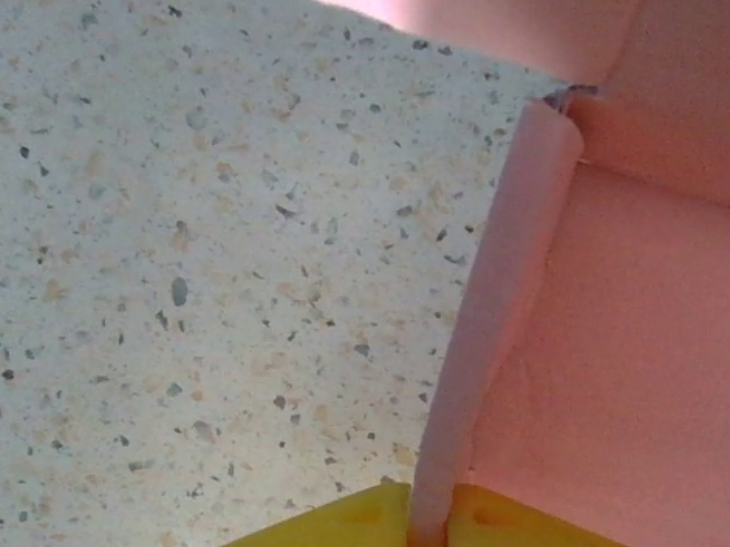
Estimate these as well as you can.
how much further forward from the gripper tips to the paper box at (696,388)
0.021 meters
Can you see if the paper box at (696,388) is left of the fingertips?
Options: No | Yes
No
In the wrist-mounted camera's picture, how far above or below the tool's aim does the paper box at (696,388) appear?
0.009 meters up
